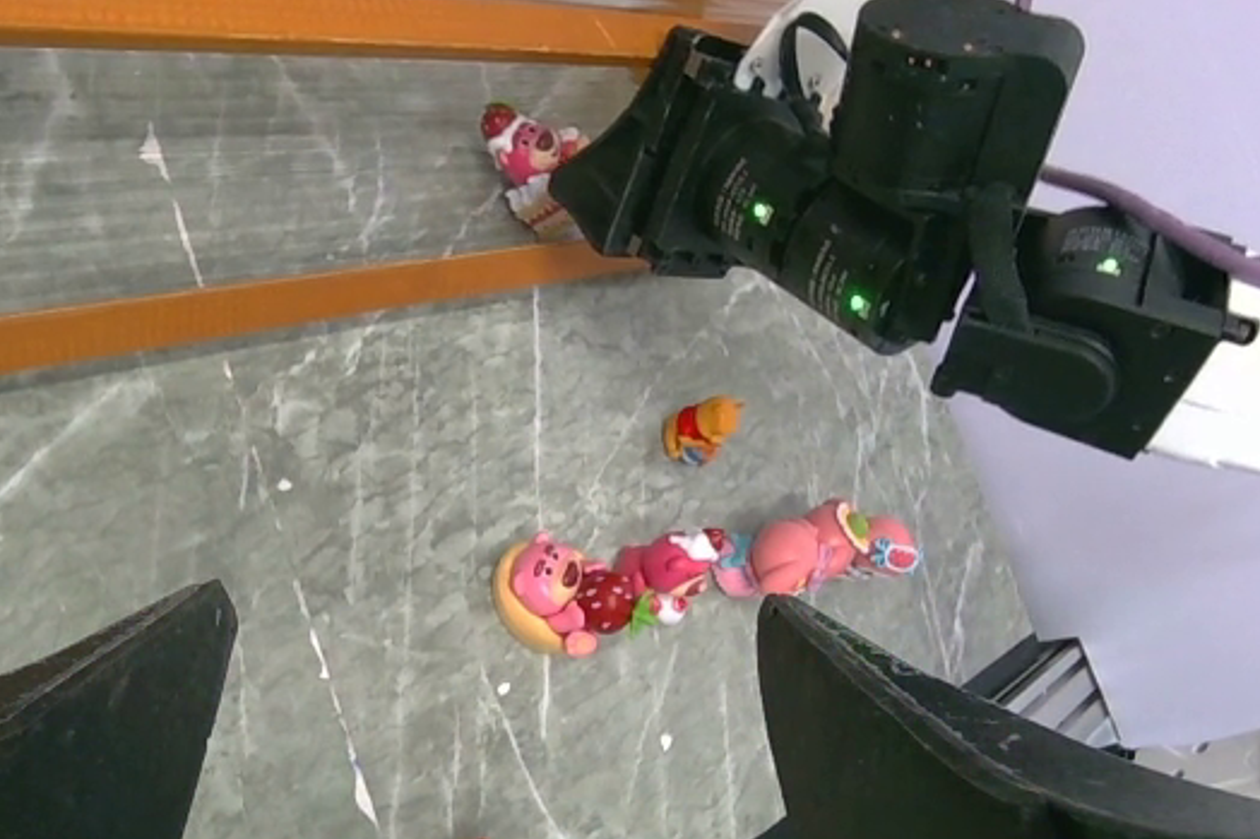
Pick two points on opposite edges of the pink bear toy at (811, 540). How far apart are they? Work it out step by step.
Actual size ≈ 4.0 cm
Endpoints: (807, 515), (820, 583)
Apparent size = √((820 − 807)² + (583 − 515)²) = 69 px
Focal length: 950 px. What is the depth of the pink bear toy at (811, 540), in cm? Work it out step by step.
Distance from the camera = focal length × actual size / apparent size = 950 × 4.0 / 69 = 55.1 cm
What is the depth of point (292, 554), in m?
0.412
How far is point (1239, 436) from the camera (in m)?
0.317
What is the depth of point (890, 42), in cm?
29.2
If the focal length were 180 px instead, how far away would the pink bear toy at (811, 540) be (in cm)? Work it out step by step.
Distance from the camera = focal length × actual size / apparent size = 180 × 4.0 / 69 = 10.4 cm
